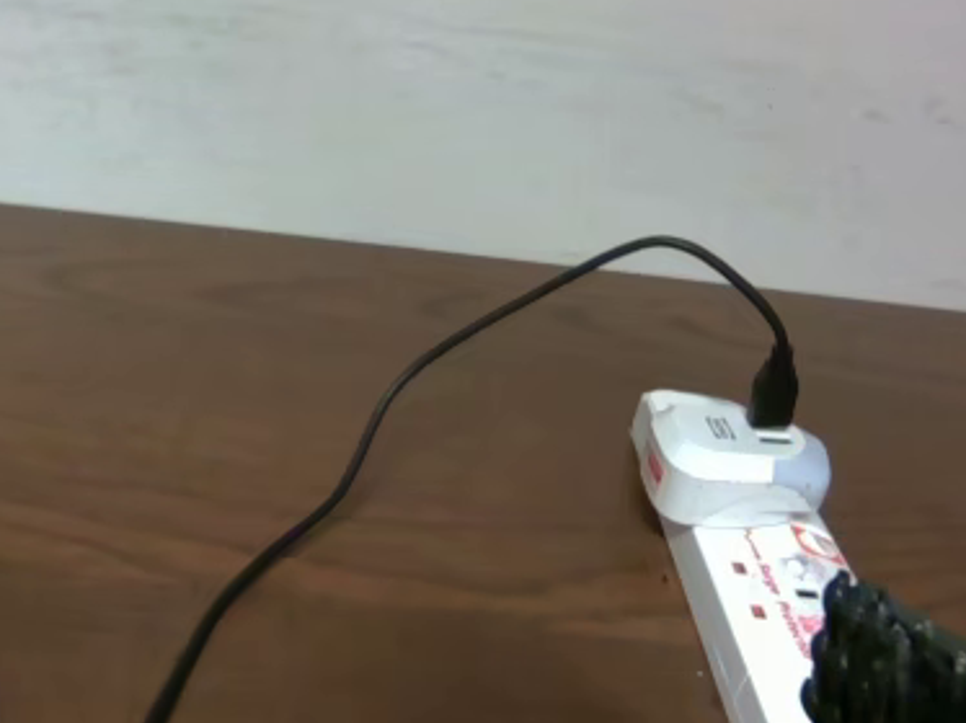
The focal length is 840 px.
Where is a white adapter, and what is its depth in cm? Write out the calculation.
Position in the image: (734, 476)
Endpoints: (694, 616), (842, 563)
Span in pixels = sqrt((842 - 694)**2 + (616 - 563)**2) = 157 px
Real span ~ 6.3 cm
Distance = focal length * real span / span in pixels = 840 * 6.3 / 157 = 33.7 cm
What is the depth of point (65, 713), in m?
0.269
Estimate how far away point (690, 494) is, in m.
0.333
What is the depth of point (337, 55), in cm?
55.3
